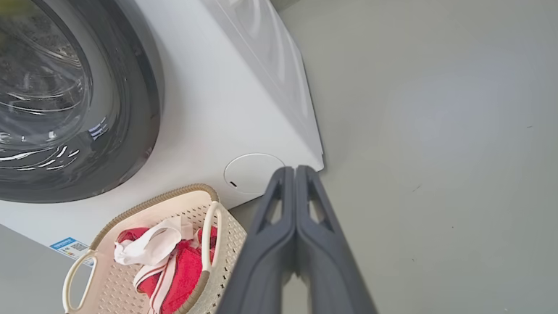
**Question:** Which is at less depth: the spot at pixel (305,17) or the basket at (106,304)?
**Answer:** basket at (106,304)

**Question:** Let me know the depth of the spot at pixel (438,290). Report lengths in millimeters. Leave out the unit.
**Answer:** 429

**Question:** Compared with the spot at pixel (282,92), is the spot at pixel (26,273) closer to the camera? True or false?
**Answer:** false

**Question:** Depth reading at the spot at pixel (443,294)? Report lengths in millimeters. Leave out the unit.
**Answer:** 423

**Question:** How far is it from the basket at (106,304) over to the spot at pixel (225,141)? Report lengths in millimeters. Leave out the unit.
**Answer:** 341

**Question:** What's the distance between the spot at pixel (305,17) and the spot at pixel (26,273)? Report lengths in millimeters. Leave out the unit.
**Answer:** 1041

